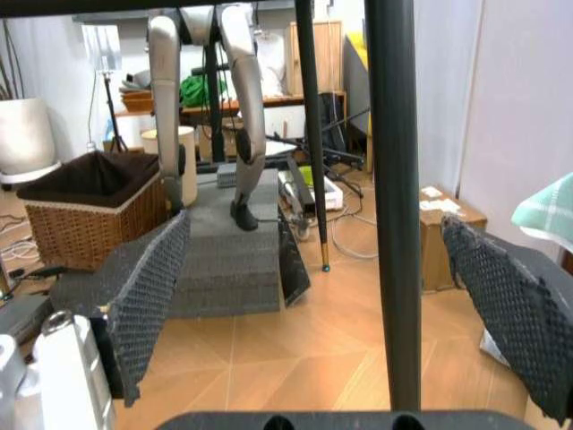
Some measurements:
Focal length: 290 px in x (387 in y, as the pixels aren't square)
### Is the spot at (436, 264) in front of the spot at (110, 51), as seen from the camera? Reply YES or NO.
YES

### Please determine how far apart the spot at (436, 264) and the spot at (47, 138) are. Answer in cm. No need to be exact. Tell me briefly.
roughly 279 cm

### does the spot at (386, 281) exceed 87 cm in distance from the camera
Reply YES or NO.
NO

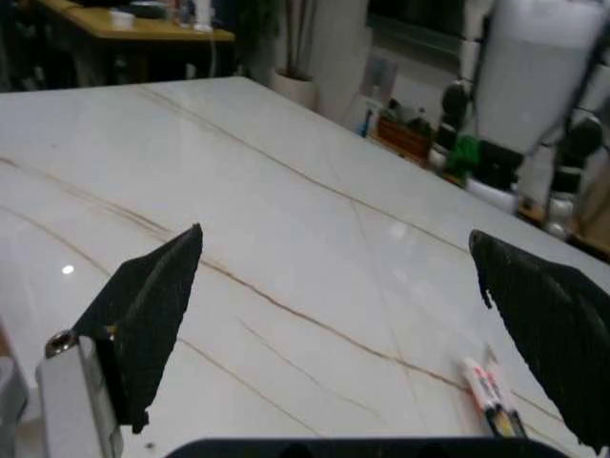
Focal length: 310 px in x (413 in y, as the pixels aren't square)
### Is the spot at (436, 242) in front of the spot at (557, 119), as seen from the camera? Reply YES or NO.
YES

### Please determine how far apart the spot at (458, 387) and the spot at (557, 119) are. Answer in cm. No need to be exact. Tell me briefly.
roughly 61 cm

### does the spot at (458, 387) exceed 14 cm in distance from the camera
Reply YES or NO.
YES

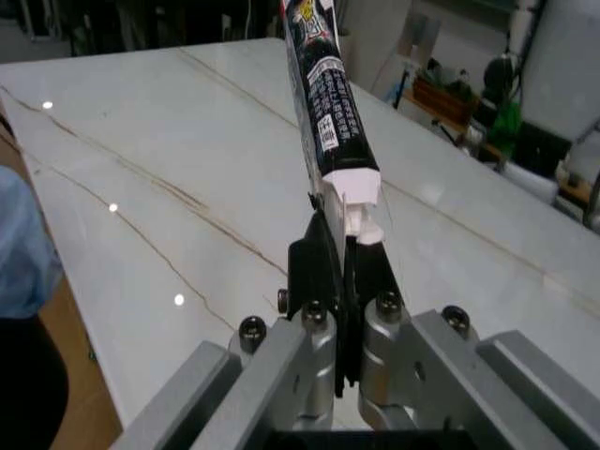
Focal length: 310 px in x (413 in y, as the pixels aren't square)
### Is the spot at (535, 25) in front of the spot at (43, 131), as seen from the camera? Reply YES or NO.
NO

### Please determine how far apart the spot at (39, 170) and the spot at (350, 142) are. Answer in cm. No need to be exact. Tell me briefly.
roughly 54 cm

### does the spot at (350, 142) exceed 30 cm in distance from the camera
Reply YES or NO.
NO

